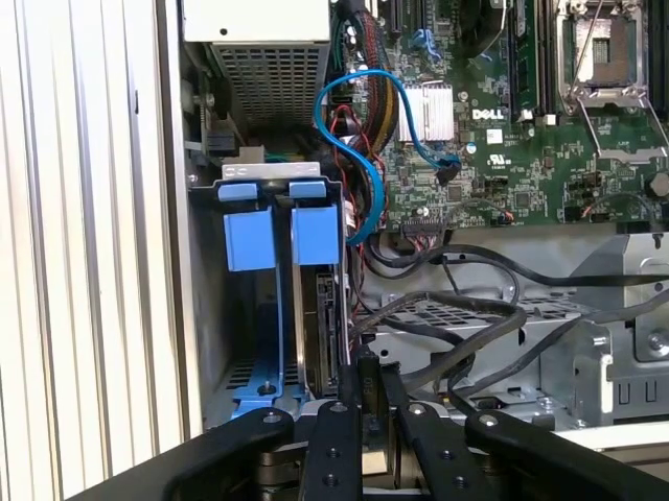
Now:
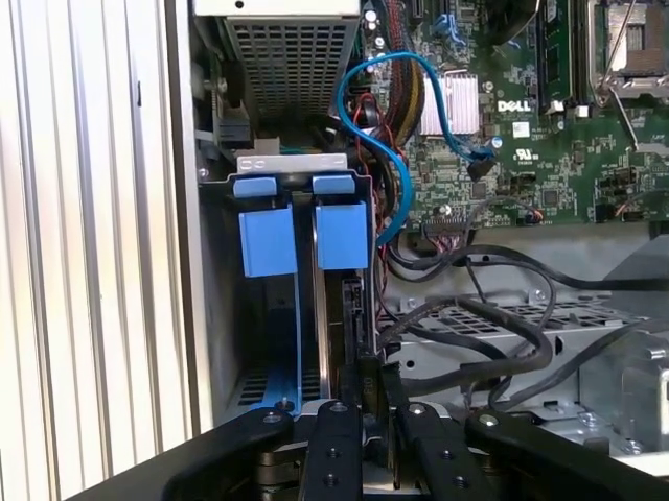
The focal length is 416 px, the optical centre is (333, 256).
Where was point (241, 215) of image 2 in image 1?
[226, 216]
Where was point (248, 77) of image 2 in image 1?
[235, 91]
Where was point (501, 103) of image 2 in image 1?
[475, 112]
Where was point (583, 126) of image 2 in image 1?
[553, 133]
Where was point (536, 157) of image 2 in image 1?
[509, 162]
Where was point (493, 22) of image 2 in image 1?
[466, 37]
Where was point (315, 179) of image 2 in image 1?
[291, 184]
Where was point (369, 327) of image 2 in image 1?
[342, 316]
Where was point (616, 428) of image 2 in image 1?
[569, 410]
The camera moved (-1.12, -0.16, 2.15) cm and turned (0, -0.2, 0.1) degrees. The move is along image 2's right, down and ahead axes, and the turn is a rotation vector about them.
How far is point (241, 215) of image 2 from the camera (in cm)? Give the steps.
Match in image 1: (226, 216)
Lens distortion: small
Corrected for the turn = (226, 216) rotated by (0, 0.2, -0.1) degrees = (227, 216)
Shift in x = 227 - 241 = -14 px
Pixels from centre = 227 - 333 = -106 px
Depth = (focal length · move right - pixels from centre · move ahead) / shift = (416 · (-1.12) - (-106) · 2.15) / (-14) = (-465.92 - (-227.9)) / (-14) = -238.02 / (-14) = 17.0 cm
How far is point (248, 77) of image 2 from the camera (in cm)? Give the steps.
Match in image 1: (235, 91)
Lens distortion: small
Corrected for the turn = (235, 91) rotated by (0, 0.2, -0.1) degrees = (236, 91)
Shift in y = 91 - 77 = 14 px
Pixels from centre = 91 - 256 = -165 px
Depth = (focal length · move down - pixels from centre · move ahead) / shift = (416 · (-0.16) - (-165) · 2.15) / 14 = (-66.56 - (-354.75)) / 14 = 288.19 / 14 = 20.6 cm
